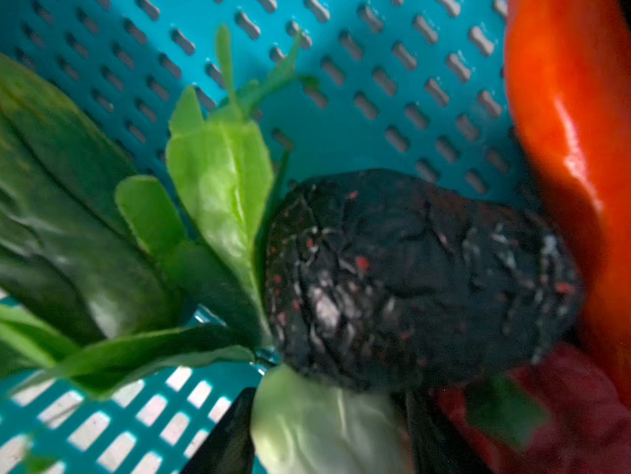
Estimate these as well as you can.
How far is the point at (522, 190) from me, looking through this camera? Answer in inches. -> Approximately 3.9 in.
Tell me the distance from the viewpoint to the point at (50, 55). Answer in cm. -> I'd say 11.6 cm.
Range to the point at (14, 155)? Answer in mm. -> Somewhere near 85 mm.
